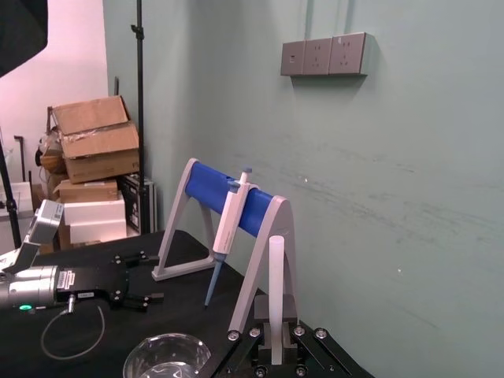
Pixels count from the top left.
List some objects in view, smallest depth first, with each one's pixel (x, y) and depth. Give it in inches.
1. clear glass bowl: [171, 355]; 15.3 in
2. white pipette: [237, 194]; 19.1 in
3. blue and white pipette stand: [227, 204]; 19.3 in
4. grey wall socket: [350, 53]; 27.7 in
5. grey wall socket: [317, 52]; 30.3 in
6. grey wall socket: [292, 53]; 32.7 in
7. black light stand: [11, 207]; 39.4 in
8. white foam box: [75, 213]; 62.9 in
9. brown cardboard box: [99, 138]; 64.9 in
10. white foam box: [106, 231]; 65.9 in
11. brown cardboard box: [98, 190]; 66.1 in

